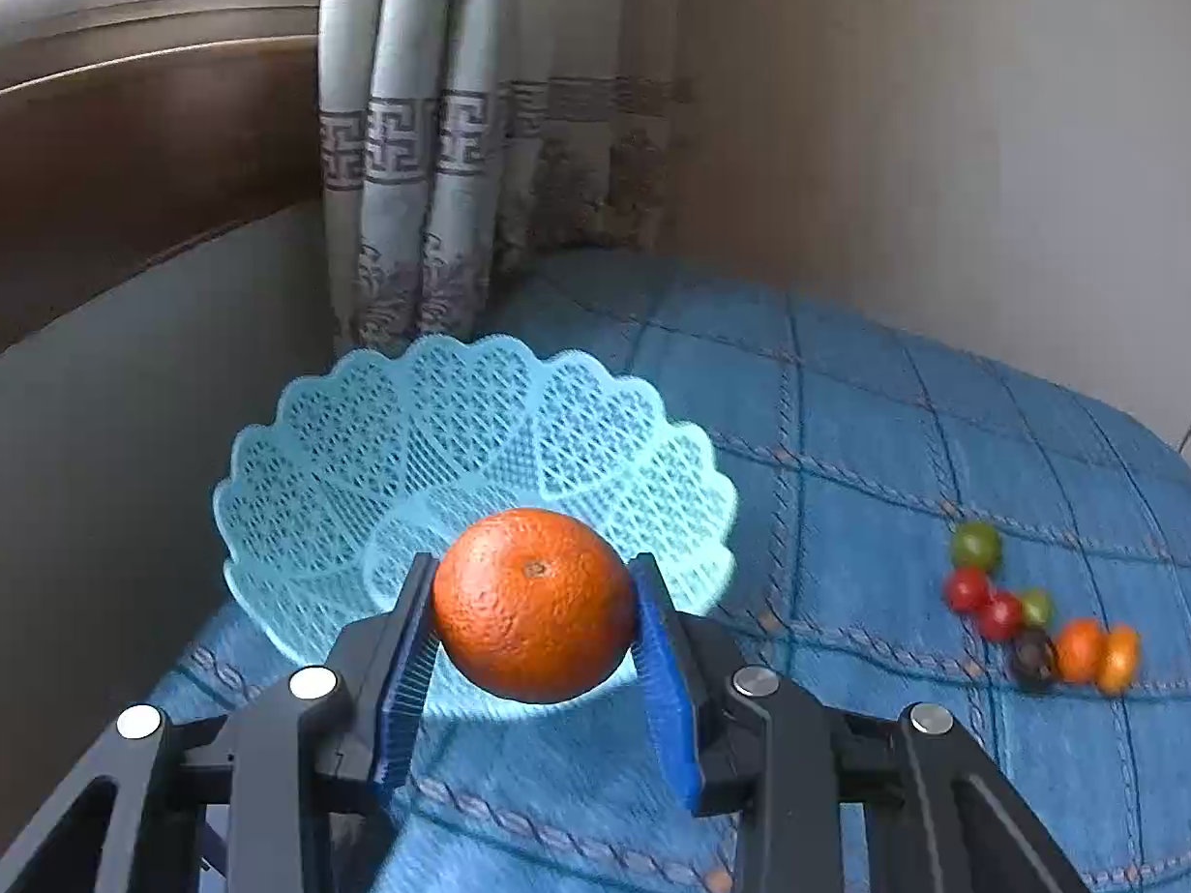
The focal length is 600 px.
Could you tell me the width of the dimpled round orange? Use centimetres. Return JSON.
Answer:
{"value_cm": 3.6}
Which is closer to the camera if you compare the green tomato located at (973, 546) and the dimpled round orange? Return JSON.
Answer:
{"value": "dimpled round orange"}
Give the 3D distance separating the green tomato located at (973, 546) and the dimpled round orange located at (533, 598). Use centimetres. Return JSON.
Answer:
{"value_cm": 30.9}
